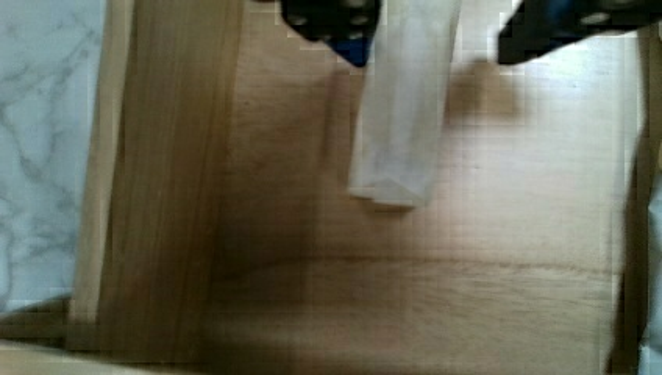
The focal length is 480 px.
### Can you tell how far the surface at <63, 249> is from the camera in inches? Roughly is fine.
10 in

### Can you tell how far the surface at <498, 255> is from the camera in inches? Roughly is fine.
8 in

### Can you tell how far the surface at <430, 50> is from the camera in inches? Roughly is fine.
7 in

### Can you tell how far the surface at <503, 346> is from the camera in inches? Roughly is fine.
8 in

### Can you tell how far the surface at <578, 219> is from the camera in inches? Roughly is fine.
8 in

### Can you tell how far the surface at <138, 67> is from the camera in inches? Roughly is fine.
5 in

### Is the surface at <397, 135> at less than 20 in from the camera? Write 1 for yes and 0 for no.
1

